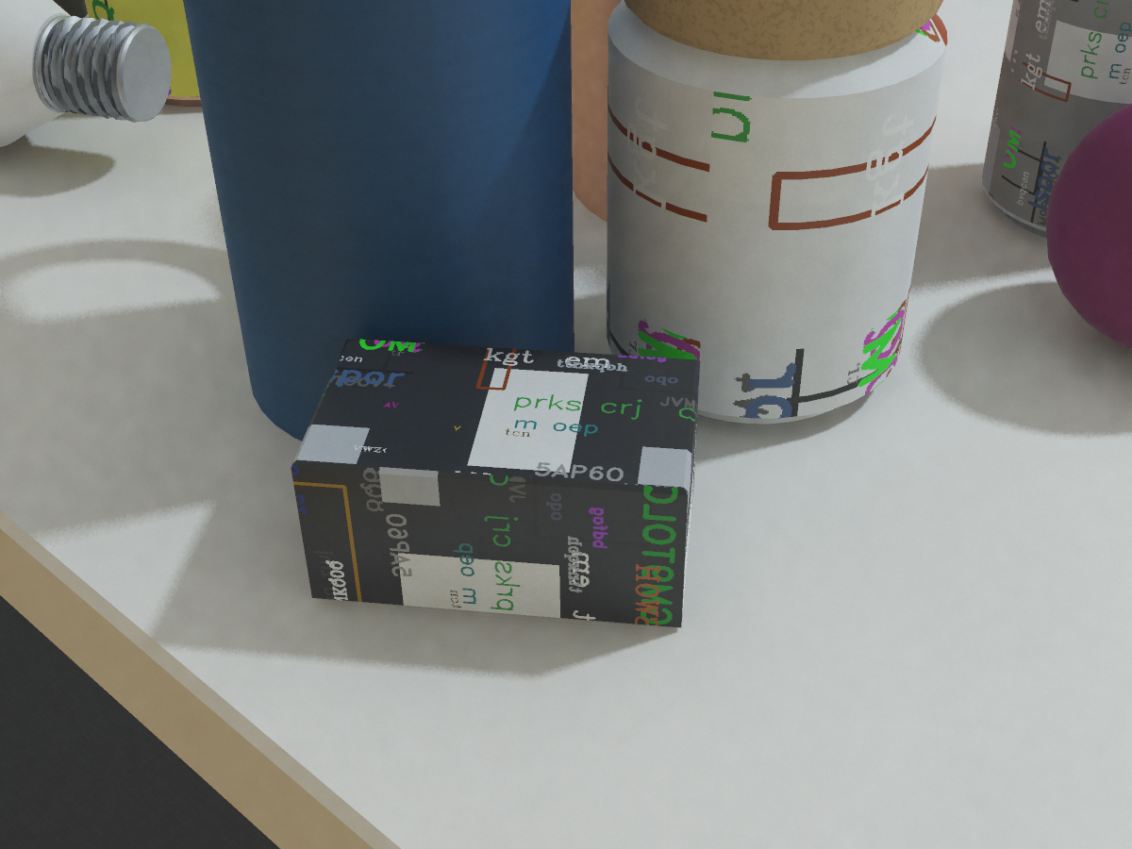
What distance separates the box near (501, 481) from the point at (912, 772)? Round it. Answer: 8 centimeters.
Check which of the point at (912, 772) and the point at (756, 226) is farther from the camera. Answer: The point at (756, 226).
checking depth order, the box near (501, 481) or the point at (17, 754) nearer the camera? Answer: The box near (501, 481).
Less than 59 centimeters from the camera: is that where the point at (353, 222) is? Answer: Yes.
how far the point at (938, 684) from the point at (485, 599)
Round it. Answer: 8 centimeters.
i need the depth for the point at (938, 684)
Round it. Answer: 25 centimeters.
